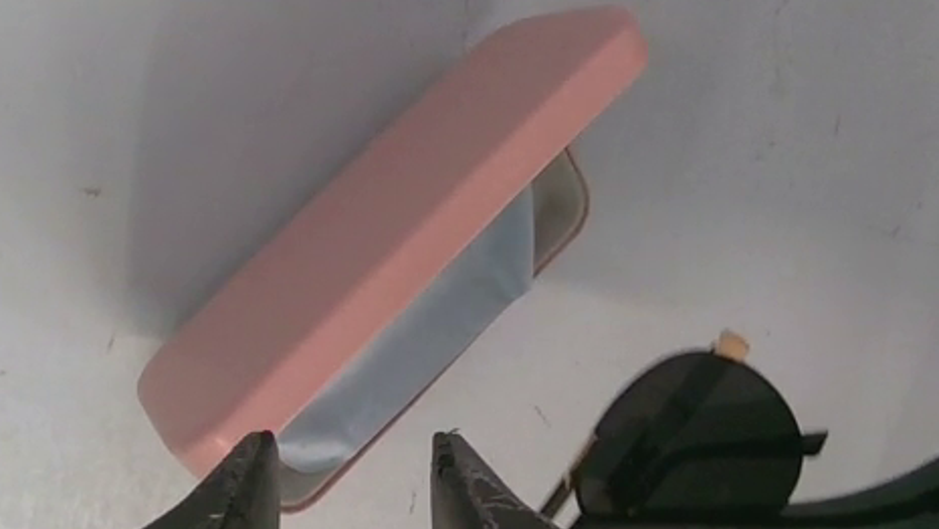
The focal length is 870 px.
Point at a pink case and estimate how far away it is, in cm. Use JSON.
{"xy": [211, 360], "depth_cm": 23.1}
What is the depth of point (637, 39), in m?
0.197
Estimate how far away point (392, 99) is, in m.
0.283
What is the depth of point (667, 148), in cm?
35.0
